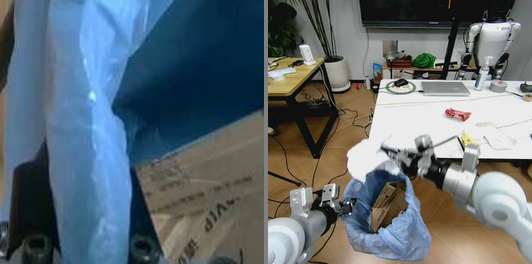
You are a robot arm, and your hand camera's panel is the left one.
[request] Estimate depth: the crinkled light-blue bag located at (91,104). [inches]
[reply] 3.8 inches.
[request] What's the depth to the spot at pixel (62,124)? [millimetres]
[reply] 98 millimetres.
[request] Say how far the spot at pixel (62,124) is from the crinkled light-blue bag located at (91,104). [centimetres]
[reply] 0.8 centimetres.
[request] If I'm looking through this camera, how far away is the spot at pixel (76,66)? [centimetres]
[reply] 9.6 centimetres.
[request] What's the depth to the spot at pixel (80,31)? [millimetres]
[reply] 96 millimetres.
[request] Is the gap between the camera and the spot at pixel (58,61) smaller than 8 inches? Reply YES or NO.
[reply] YES.
